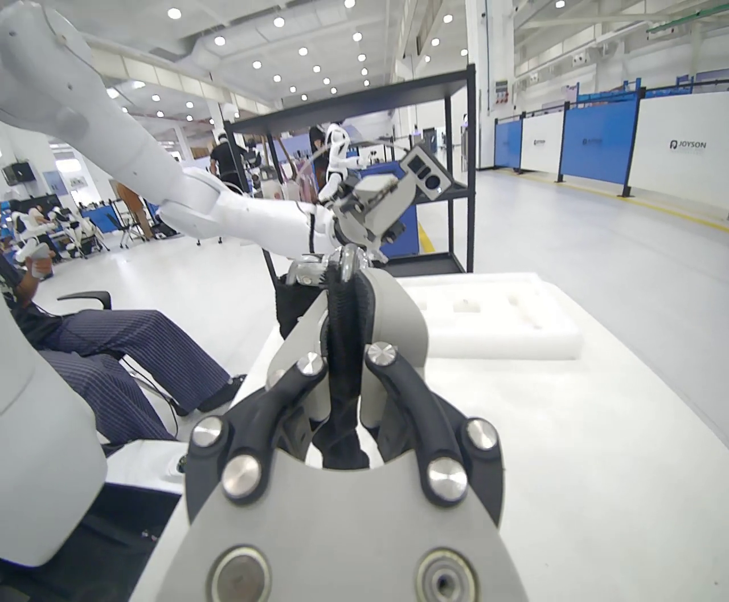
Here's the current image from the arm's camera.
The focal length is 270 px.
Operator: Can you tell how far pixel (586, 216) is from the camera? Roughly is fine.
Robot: around 9 feet
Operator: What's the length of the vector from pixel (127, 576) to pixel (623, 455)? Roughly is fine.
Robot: around 3 feet
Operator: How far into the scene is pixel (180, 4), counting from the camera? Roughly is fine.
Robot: around 13 feet
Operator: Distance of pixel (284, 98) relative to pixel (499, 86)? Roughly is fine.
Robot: around 15 feet
